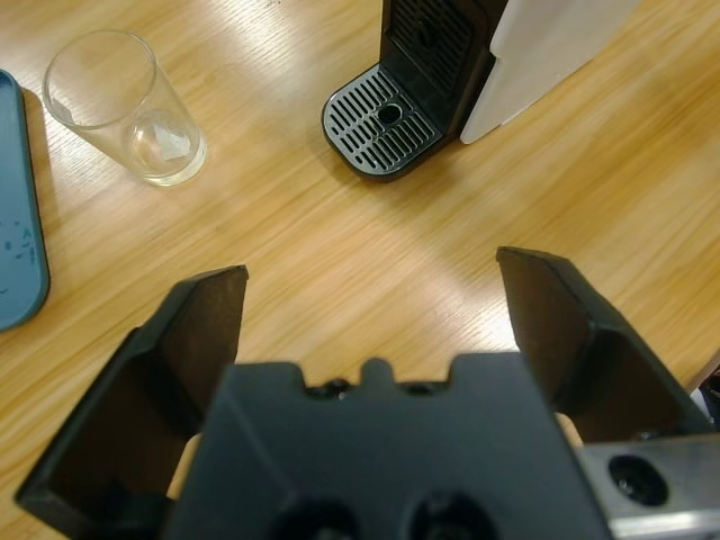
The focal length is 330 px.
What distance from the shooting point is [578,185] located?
0.288 metres

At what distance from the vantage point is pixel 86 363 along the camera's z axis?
251 millimetres

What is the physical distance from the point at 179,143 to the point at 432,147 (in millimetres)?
191

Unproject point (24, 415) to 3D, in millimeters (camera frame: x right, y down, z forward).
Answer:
(-259, 94, 243)

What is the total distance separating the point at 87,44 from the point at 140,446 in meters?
0.265

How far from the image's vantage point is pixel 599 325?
0.237ft

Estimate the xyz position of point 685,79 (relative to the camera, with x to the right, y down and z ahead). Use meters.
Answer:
(0.309, -0.206, 0.311)

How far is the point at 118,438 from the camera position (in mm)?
65

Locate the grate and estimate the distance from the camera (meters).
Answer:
(383,124), 0.265 meters

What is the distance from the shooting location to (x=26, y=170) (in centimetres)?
26.3

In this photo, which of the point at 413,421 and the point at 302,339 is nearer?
the point at 413,421

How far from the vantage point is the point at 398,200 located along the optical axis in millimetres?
281

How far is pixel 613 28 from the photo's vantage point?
26.5cm

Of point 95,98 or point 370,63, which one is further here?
point 370,63

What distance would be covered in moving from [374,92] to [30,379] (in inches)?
13.67

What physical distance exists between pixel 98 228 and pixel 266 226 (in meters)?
0.134

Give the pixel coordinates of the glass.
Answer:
[124,108]

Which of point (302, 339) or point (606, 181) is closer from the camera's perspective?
point (302, 339)

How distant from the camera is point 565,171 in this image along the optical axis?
0.290 metres
